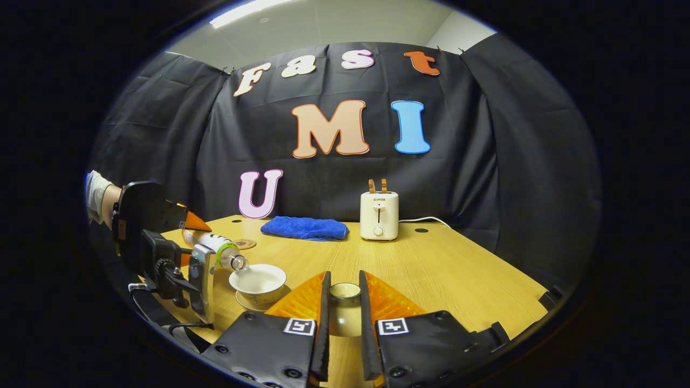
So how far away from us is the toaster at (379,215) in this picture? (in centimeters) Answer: Around 57.4 cm.
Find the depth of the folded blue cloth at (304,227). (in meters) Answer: Maybe 0.650 m.
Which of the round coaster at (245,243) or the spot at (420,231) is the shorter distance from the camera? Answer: Pretty sure it's the round coaster at (245,243).
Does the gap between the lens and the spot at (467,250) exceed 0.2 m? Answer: Yes.
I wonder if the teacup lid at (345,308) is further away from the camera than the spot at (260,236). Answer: No.
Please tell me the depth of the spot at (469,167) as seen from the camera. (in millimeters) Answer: I'd say 723 mm.
